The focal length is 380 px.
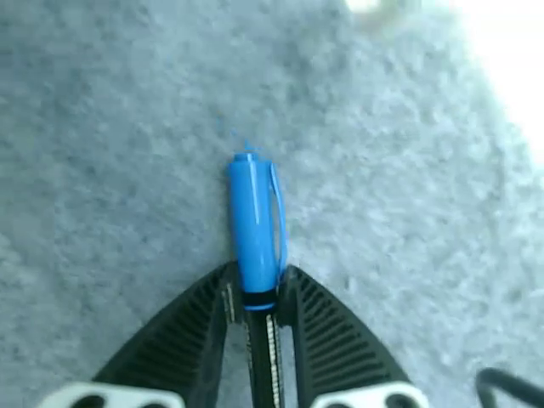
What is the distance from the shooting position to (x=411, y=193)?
125 mm

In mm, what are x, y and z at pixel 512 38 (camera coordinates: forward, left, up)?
(111, -66, 48)

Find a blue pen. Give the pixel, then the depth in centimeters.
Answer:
(253, 213), 11.4 centimeters

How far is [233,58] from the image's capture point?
0.114 m

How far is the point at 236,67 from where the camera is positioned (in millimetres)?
114

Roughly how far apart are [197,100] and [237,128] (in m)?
0.015

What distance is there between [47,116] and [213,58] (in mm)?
56

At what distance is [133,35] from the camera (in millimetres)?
112

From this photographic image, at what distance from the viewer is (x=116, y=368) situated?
79 millimetres

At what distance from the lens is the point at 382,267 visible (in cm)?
13.3

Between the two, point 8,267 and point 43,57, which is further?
point 8,267

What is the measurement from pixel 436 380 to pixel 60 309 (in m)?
0.144

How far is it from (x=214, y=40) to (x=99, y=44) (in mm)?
34

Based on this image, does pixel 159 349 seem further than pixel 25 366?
No

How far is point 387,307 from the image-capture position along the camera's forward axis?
0.138 meters

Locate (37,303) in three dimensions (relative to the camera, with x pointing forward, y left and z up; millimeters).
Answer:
(141, 89, -36)

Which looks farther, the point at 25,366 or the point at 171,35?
the point at 25,366

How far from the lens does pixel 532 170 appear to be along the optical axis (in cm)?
12.2
